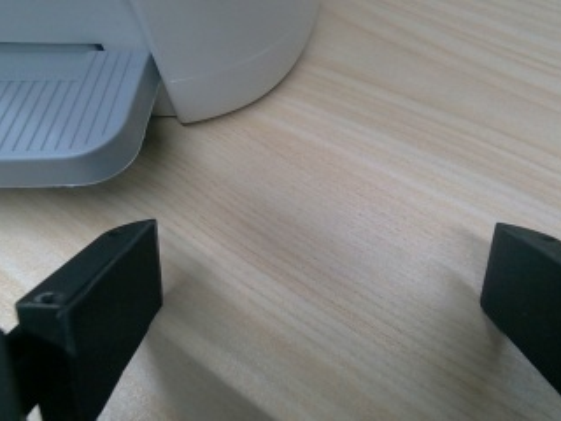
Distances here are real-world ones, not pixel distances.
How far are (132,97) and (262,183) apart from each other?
44 millimetres

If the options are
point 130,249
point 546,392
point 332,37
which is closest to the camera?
point 130,249

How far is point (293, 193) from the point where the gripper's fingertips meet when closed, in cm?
1.3

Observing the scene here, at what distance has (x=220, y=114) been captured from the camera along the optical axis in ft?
0.418

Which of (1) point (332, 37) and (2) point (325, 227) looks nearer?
(2) point (325, 227)

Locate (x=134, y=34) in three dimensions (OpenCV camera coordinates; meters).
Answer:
(-0.038, -0.046, 0.099)

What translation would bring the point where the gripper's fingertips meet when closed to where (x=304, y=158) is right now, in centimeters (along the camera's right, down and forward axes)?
(-0.2, -2.3, 1.0)

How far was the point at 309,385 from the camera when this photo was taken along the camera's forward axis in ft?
0.298

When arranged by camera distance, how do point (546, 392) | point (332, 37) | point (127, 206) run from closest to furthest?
point (546, 392) < point (127, 206) < point (332, 37)

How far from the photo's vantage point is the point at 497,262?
0.083 m

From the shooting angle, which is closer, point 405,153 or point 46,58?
point 46,58

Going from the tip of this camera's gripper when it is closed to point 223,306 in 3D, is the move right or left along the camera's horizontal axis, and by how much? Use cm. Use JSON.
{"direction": "left", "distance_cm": 2.5}

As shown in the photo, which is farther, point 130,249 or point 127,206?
point 127,206

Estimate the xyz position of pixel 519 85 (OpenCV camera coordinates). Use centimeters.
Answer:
(8.8, -4.6, 13.8)

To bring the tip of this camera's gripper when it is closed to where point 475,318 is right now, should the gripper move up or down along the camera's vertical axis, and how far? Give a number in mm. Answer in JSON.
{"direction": "down", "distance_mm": 22}

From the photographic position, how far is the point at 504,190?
0.382 feet

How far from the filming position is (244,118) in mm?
130

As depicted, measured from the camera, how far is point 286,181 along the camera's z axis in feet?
0.388

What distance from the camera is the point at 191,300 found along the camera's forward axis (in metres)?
0.101

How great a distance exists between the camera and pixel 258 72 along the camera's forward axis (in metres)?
0.121

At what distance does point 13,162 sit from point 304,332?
0.260ft

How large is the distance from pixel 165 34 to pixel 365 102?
7.0cm

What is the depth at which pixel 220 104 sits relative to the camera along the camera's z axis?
12.3cm

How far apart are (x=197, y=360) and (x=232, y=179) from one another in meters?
0.053

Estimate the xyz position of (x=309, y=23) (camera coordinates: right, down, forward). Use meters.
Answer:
(0.010, -0.066, 0.135)

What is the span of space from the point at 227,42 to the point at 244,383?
0.294ft

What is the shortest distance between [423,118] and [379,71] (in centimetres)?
2.6
